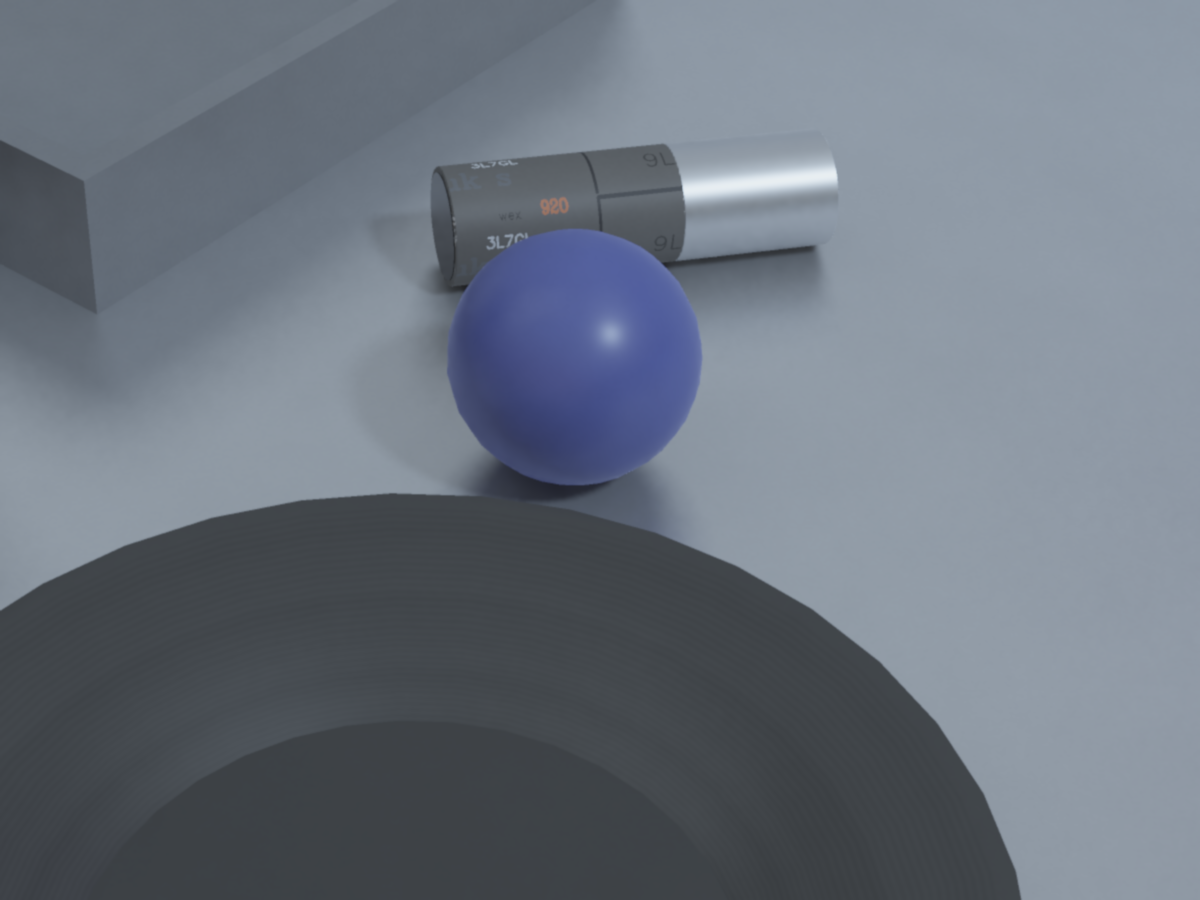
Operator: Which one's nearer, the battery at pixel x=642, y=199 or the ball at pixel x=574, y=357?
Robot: ball
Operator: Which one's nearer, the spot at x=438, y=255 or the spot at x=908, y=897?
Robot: spot at x=908, y=897
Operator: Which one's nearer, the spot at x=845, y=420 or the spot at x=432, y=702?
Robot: spot at x=432, y=702
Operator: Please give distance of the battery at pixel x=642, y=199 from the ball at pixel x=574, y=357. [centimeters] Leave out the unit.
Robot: 6.8
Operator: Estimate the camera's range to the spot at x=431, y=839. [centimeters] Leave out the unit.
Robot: 30.9
